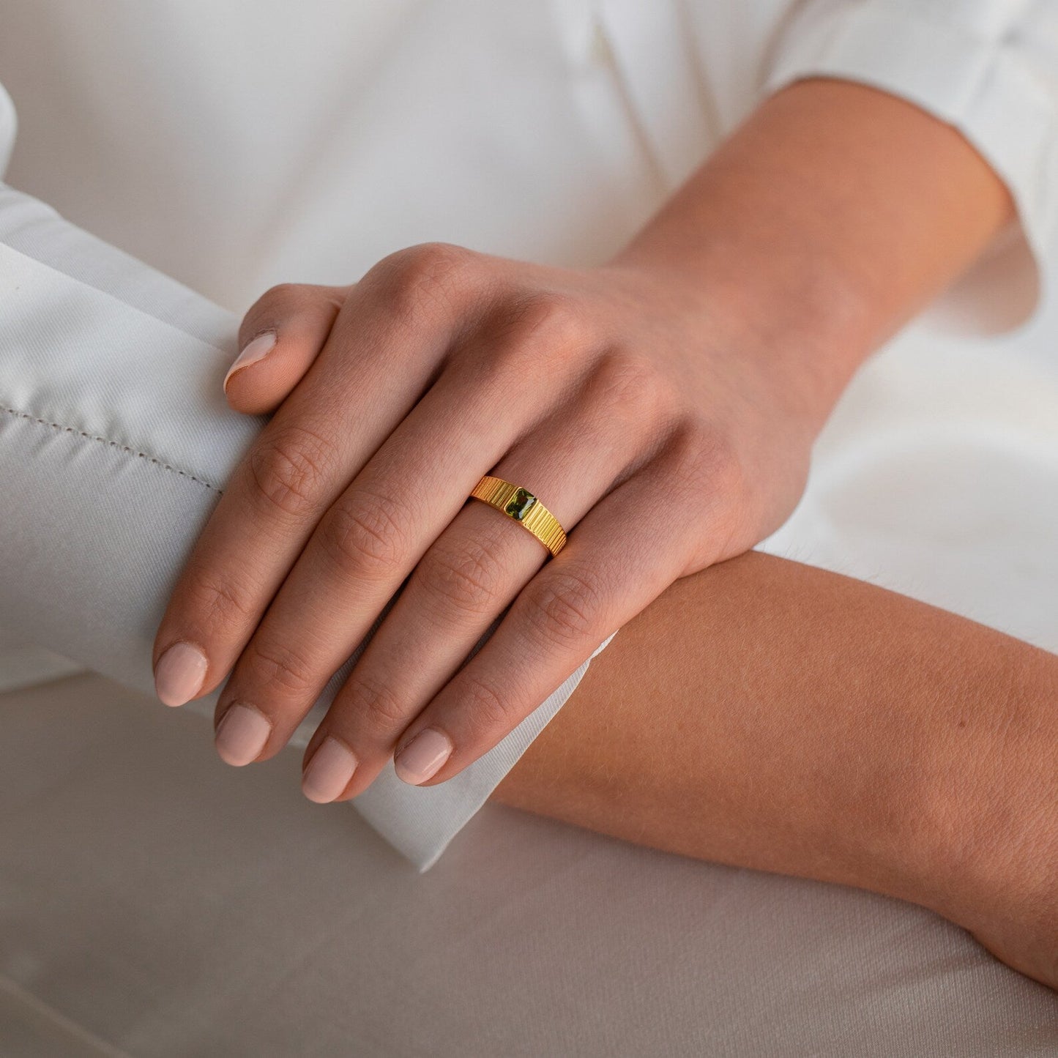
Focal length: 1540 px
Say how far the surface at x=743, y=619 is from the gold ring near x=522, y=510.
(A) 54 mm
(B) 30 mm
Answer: A
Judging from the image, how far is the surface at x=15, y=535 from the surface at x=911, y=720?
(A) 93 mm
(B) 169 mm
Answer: B
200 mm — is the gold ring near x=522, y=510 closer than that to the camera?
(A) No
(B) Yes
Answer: A
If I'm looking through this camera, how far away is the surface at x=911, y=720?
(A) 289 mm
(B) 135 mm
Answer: A
